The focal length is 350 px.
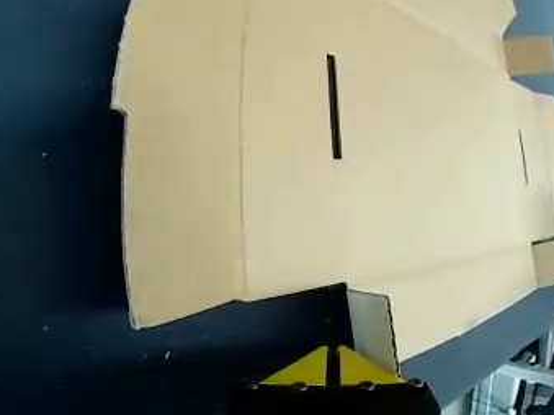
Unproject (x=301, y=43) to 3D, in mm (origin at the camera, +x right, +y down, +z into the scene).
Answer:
(7, -62, 120)

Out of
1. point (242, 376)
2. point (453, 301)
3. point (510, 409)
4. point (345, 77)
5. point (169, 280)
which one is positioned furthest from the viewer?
point (510, 409)

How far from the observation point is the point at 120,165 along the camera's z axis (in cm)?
9.2

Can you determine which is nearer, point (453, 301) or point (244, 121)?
point (244, 121)

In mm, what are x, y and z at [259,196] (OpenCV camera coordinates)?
(-6, -3, 108)

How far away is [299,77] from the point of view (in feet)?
0.39

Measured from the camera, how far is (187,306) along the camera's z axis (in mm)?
80

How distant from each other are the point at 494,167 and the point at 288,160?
153 mm

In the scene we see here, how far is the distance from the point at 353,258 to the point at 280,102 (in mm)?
63

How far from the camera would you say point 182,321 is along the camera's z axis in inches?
3.83

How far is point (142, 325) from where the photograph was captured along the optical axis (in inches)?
2.65

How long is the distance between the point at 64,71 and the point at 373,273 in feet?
0.43

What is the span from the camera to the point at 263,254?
0.353 ft

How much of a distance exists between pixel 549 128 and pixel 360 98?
0.777 feet

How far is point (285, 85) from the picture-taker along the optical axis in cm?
11.6

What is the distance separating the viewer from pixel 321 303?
0.395ft

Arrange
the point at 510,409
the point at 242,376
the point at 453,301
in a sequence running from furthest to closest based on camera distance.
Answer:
1. the point at 510,409
2. the point at 453,301
3. the point at 242,376

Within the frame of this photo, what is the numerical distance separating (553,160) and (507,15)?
0.14 m

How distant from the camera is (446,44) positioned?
0.17 meters

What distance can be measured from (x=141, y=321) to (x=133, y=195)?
2.6 centimetres

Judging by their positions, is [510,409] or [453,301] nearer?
[453,301]

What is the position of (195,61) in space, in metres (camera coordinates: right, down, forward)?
(-0.023, -0.040, 0.087)

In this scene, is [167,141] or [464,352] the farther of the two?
[464,352]
